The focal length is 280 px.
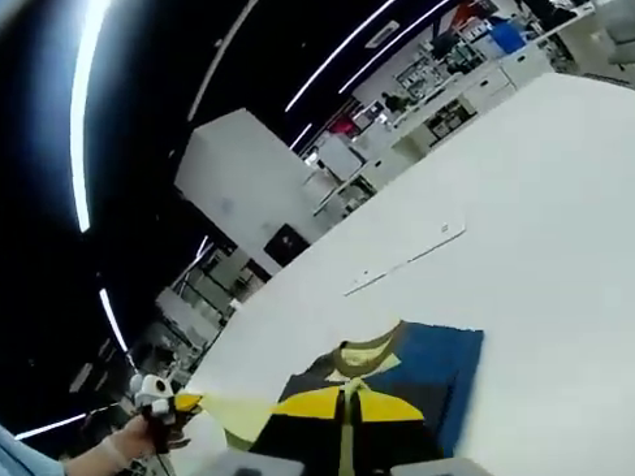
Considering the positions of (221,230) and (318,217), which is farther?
(221,230)

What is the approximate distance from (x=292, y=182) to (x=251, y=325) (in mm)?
2316

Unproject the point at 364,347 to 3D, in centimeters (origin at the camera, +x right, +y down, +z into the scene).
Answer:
(6.6, 15.6, 36.3)

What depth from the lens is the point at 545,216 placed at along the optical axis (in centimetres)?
24.9

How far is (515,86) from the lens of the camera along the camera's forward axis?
1402 millimetres

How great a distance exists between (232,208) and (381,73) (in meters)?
4.716

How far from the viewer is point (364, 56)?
4999mm

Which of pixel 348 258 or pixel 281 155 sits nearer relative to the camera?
pixel 348 258

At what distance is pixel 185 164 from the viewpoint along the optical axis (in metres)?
3.074

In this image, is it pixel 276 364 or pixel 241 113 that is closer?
pixel 276 364

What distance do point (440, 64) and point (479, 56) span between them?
116.1cm

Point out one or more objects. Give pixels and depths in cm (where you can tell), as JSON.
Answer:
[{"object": "worktop", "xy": [588, 228]}, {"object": "template lines", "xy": [406, 256], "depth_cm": 48.2}]

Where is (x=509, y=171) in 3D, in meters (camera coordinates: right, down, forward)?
(0.333, -0.127, 0.390)

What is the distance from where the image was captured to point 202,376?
119.3cm

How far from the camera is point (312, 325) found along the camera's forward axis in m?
0.591

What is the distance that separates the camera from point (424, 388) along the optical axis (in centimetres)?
21.0

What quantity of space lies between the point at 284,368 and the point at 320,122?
6037 millimetres

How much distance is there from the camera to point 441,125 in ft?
13.104
